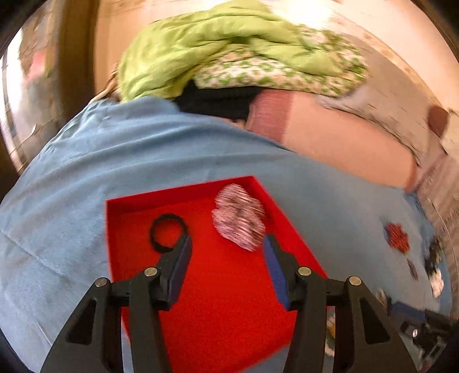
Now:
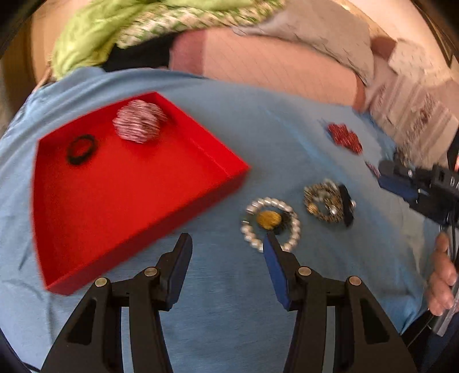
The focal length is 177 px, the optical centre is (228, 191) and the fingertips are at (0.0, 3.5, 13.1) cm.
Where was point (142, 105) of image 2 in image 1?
[244, 198]
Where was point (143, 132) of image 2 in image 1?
[250, 241]
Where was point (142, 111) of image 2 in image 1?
[247, 209]
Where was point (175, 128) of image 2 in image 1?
[273, 230]
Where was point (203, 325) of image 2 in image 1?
out of view
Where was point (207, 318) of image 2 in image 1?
out of view
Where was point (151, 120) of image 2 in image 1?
[259, 227]
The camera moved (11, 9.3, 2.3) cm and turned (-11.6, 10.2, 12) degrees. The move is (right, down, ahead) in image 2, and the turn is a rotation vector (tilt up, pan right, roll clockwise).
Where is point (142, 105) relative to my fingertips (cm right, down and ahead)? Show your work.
Same point in image 1: (244, 198)
Lens distortion: too large to triangulate
Depth by eye ≈ 23.0 cm
Right of the camera ≈ -13.4 cm
Down from the camera ≈ -13.5 cm
Offset = (right, down, depth) - fingertips = (-13.4, -13.5, 23.0) - (0.0, 3.5, 13.1) = (-13.4, -17.0, 9.9) cm
Between the fingers? no
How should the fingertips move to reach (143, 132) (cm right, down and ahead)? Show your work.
Same point in image 1: (250, 241)
Lens distortion: too large to triangulate
Depth by eye ≈ 19.9 cm
Right of the camera ≈ -10.9 cm
Down from the camera ≈ -7.6 cm
Offset = (right, down, depth) - fingertips = (-10.9, -7.6, 19.9) - (0.0, 3.5, 13.1) = (-10.9, -11.1, 6.8) cm
Between the fingers? no
